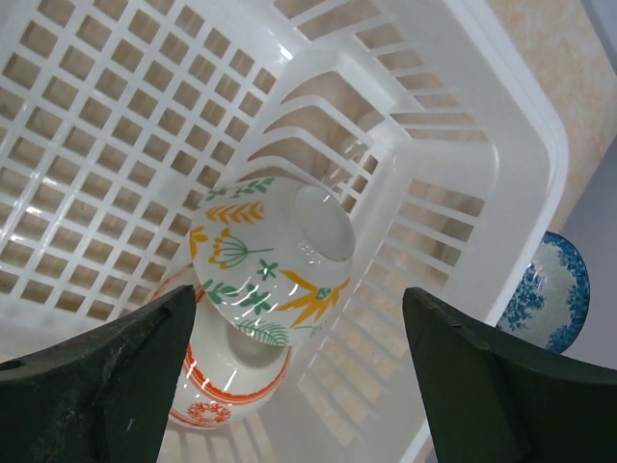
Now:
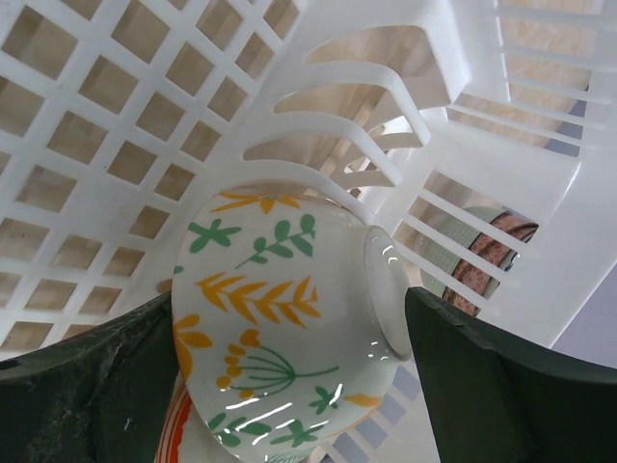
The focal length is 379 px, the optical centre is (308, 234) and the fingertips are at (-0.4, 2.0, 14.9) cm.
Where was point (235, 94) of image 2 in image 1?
[242, 126]
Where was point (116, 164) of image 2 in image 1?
[175, 162]
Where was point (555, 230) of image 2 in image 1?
[495, 202]
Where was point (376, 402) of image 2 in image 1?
[313, 289]
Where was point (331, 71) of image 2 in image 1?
[292, 105]
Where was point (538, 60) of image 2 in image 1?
[412, 75]
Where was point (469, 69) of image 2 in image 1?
[389, 95]
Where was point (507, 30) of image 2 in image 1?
[385, 63]
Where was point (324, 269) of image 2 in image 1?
[269, 198]
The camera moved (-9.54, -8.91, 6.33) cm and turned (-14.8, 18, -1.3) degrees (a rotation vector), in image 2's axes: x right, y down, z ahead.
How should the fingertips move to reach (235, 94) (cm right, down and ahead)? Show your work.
Same point in image 1: (242, 126)
Lens distortion: small
Corrected for the turn = (242, 126) rotated by (14.8, -18, 1.3) degrees = (93, -18)
Parallax in x = 93 - 235 = -142 px
Pixels from centre = 93 - 308 = -215 px
Depth = (focal length · move right - pixels from centre · move ahead) / parallax = (379 · (-9.54) - (-215) · 6.33) / (-142) = (-3615.66 - (-1360.95)) / (-142) = -2254.71 / (-142) = 15.9 cm
Right of the camera = (x - centre x) · depth / focal length = (235 - 308) · 15.9 / 379 = -3.1 cm
Down from the camera = (y - centre y) · depth / focal length = (94 - 234) · 15.9 / 379 = -5.9 cm
Offset = (right, down, depth) - fingertips = (-3.1, -5.9, 15.9) - (-0.4, 2.0, 14.9) = (-2.7, -7.9, 1.0) cm
Between the fingers? no
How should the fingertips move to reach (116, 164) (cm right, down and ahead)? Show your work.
Same point in image 1: (175, 162)
Lens distortion: small
Corrected for the turn = (175, 162) rotated by (14.8, -18, 1.3) degrees = (-2, 19)
Parallax in y = 19 - 164 = -145 px
Pixels from centre = 19 - 234 = -215 px
Depth = (focal length · move down - pixels from centre · move ahead) / parallax = (379 · (-8.91) - (-215) · 6.33) / (-145) = (-3376.89 - (-1360.95)) / (-145) = -2015.94 / (-145) = 13.9 cm
Right of the camera = (x - centre x) · depth / focal length = (116 - 308) · 13.9 / 379 = -7.0 cm
Down from the camera = (y - centre y) · depth / focal length = (164 - 234) · 13.9 / 379 = -2.6 cm
Offset = (right, down, depth) - fingertips = (-7.0, -2.6, 13.9) - (-0.4, 2.0, 14.9) = (-6.6, -4.6, -1.0) cm
Between the fingers? no
